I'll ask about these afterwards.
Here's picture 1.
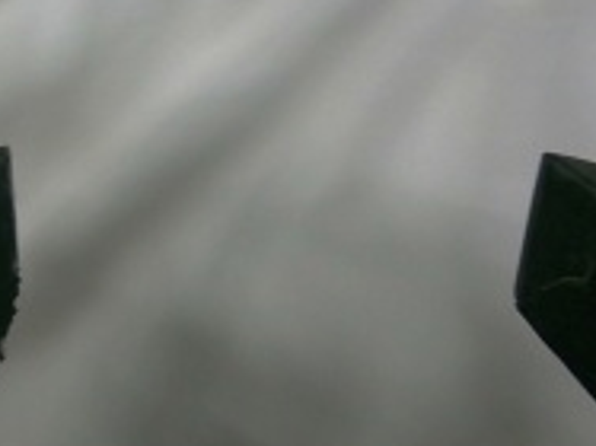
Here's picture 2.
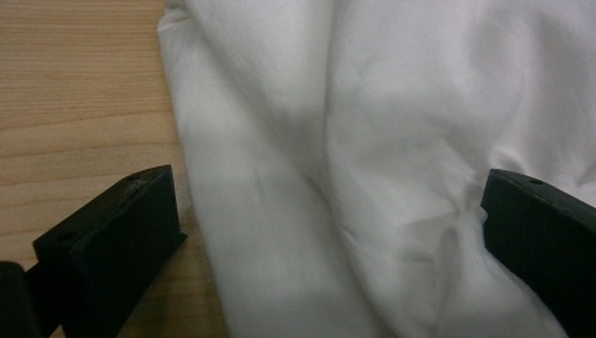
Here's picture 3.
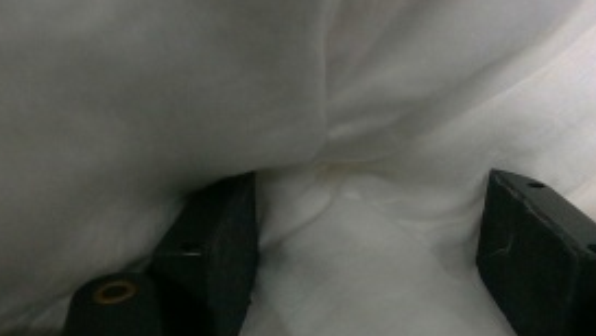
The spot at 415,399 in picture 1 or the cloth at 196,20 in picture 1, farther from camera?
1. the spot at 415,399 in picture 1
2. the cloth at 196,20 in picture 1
2

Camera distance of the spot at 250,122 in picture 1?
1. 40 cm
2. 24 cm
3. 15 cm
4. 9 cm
3

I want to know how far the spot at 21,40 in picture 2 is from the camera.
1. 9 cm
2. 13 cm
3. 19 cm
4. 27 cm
2

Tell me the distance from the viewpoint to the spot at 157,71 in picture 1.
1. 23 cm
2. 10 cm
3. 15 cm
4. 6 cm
3

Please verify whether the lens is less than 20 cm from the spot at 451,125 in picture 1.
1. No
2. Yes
2

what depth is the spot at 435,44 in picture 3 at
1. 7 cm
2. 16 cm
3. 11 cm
3

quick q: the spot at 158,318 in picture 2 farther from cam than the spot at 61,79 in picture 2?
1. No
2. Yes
1

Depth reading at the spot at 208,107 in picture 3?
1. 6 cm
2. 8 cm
2

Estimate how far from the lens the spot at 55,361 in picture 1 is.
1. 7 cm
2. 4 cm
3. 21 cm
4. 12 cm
4

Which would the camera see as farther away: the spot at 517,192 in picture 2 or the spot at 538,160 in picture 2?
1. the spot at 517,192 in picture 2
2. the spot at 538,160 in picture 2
2

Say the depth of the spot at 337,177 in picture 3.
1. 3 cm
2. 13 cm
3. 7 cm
2

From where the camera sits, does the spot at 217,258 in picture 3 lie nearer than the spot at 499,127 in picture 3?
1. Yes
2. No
1

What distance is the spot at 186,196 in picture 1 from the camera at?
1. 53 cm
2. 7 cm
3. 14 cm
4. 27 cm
3

